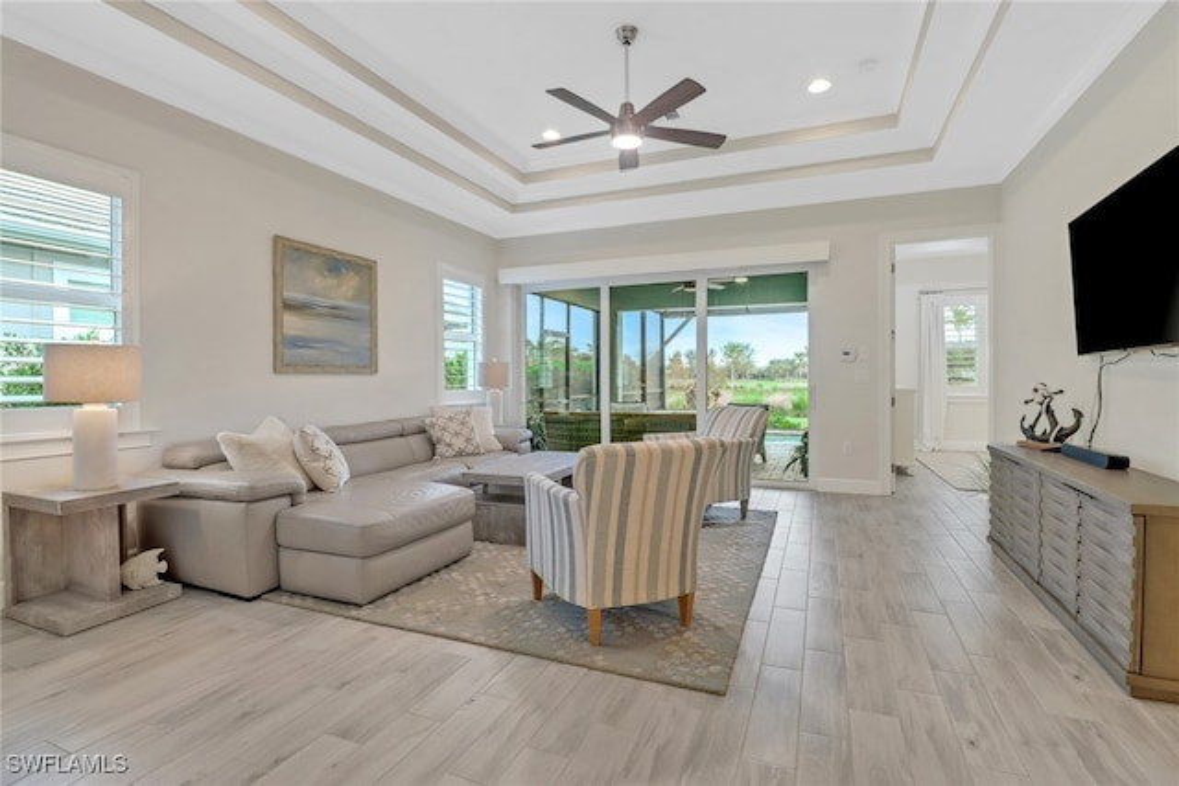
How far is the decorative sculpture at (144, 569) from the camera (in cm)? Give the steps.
Edges: (120, 569), (168, 569)
True size ≈ 24.7 cm
Size in the image = 168 − 120 = 48 px
Focal length ≈ 560 px
Distance = focal length × true size / size in the image = 560 × 24.7 / 48 = 288.2 cm
